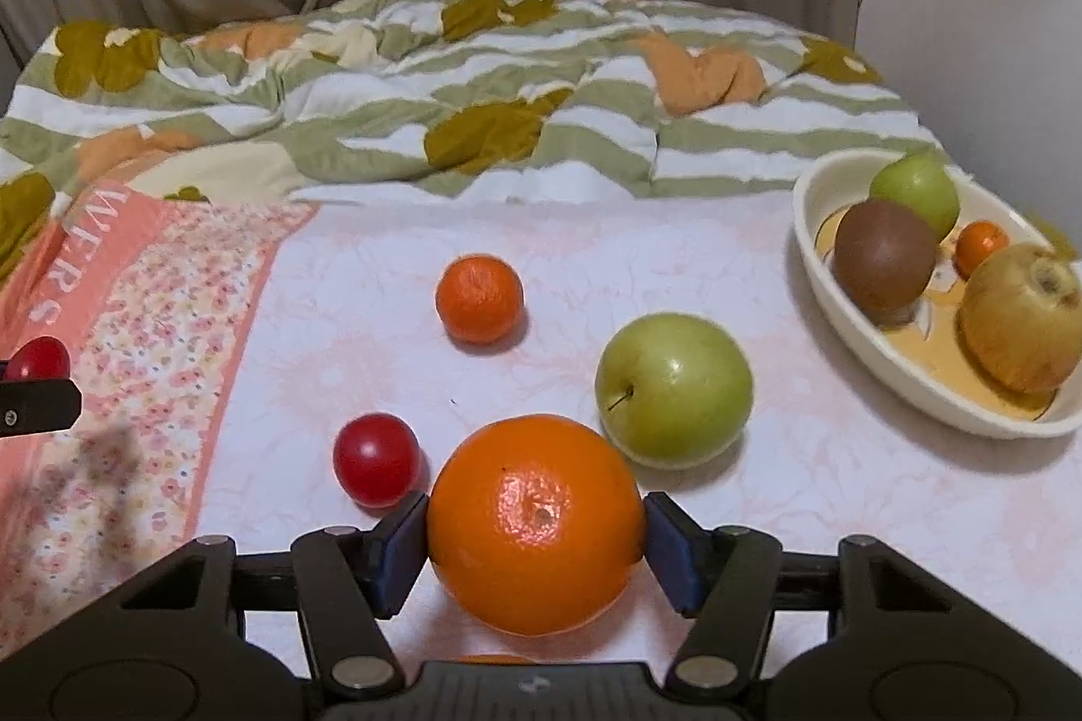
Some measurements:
<question>Measured horizontally, which is nearer the left border of the photo: the kiwi at (883, 244) or the green apple at (674, 389)?</question>
<answer>The green apple</answer>
<question>If this picture were projected onto a screen, which side would the kiwi at (883, 244) be on for the audience in front: left or right?</question>
<answer>Right</answer>
